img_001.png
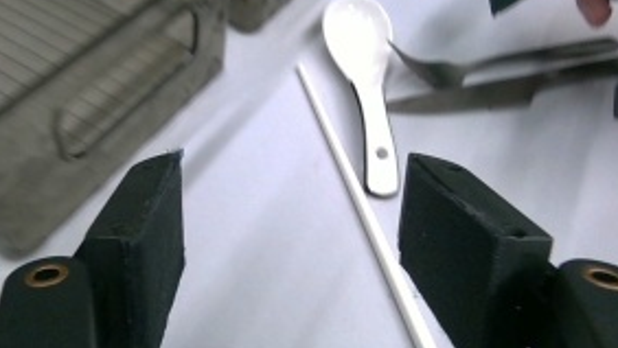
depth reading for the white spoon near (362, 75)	10.6 inches
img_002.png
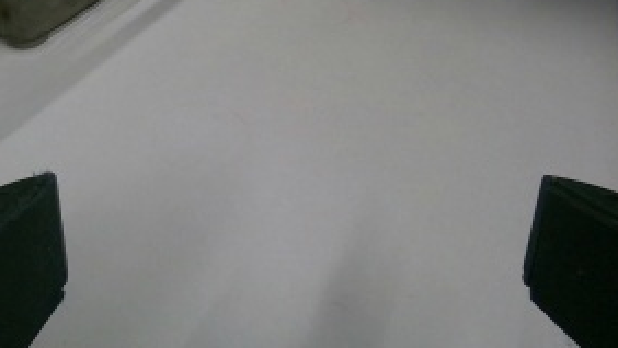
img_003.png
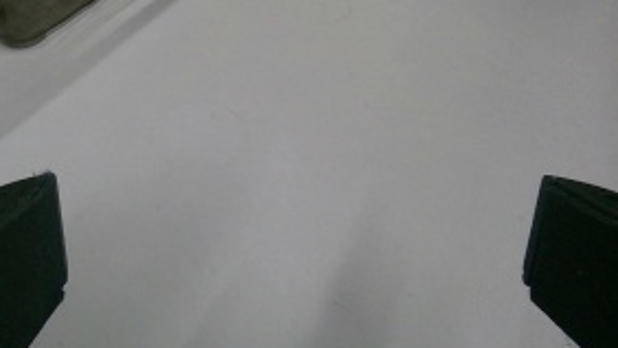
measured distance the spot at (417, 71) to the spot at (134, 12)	5.8 inches
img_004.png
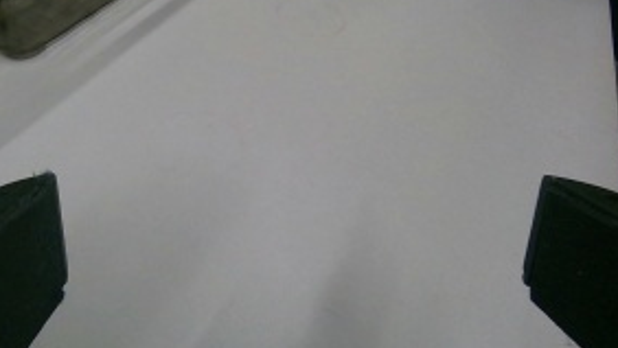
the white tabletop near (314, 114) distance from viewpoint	8.6 inches
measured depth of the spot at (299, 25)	10.4 inches
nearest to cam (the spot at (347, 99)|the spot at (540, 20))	the spot at (347, 99)
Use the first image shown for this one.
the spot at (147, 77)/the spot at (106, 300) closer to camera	the spot at (106, 300)
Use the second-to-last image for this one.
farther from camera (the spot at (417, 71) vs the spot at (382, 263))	the spot at (417, 71)
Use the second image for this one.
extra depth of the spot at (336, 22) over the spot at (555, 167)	1.6 inches
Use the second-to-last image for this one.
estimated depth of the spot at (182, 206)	6.5 inches
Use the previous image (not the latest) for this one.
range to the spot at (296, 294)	6.1 inches
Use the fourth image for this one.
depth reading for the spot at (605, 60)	11.8 inches
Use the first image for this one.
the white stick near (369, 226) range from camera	8.7 inches
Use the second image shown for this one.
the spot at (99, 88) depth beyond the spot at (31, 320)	4.9 inches
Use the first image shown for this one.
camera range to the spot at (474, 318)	3.1 inches
